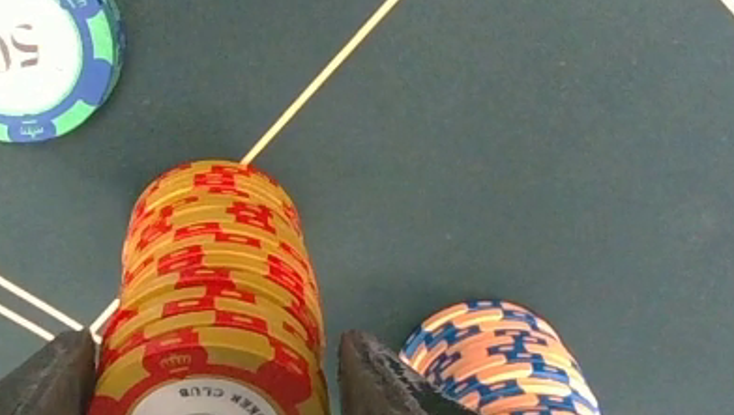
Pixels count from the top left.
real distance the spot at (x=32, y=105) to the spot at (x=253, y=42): 4.7 cm
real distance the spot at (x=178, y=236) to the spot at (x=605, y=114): 9.7 cm
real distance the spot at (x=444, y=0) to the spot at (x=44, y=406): 11.3 cm
